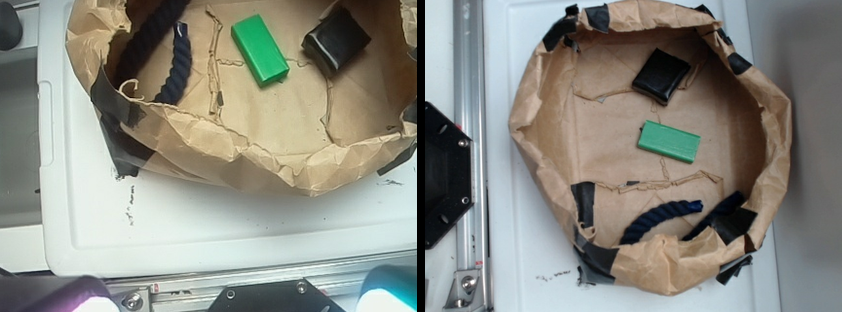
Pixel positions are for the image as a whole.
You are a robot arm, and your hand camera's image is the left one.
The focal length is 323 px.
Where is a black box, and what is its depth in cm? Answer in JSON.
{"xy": [335, 39], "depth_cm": 27.6}
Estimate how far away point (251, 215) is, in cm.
28.7
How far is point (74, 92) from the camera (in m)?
0.301
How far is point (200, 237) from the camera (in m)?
0.286
